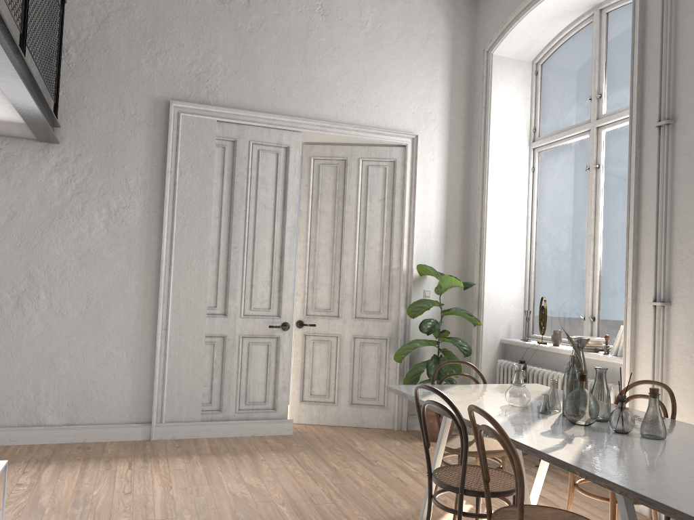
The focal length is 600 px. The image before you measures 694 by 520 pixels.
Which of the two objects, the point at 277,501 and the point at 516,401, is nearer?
the point at 516,401

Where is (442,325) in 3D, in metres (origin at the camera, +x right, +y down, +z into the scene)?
(0.97, 0.61, 6.07)

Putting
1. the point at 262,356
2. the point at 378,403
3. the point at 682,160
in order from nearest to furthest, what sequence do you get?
the point at 682,160
the point at 262,356
the point at 378,403

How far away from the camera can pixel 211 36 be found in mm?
5382

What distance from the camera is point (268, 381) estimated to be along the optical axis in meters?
5.52

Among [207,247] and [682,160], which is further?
[207,247]

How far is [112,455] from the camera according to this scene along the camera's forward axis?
4624 millimetres

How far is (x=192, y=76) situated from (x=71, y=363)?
267cm

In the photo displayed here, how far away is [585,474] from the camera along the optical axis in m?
2.05

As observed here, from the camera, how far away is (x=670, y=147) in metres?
3.84

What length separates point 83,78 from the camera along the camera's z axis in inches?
198

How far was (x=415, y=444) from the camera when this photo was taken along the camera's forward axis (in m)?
5.36

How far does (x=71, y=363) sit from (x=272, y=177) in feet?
7.71

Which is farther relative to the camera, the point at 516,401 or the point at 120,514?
the point at 120,514

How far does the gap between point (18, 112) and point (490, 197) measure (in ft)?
13.3

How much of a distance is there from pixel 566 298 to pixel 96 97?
446 centimetres

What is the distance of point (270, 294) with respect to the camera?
5546 millimetres

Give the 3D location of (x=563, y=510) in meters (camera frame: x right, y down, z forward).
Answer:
(0.93, 1.06, 2.59)

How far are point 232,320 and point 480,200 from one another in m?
2.66

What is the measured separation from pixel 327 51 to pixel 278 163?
120 cm

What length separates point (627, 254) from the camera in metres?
4.12

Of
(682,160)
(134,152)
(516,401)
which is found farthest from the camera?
(134,152)

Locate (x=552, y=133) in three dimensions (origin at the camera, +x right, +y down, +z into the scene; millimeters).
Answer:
(1962, -1255, 5733)
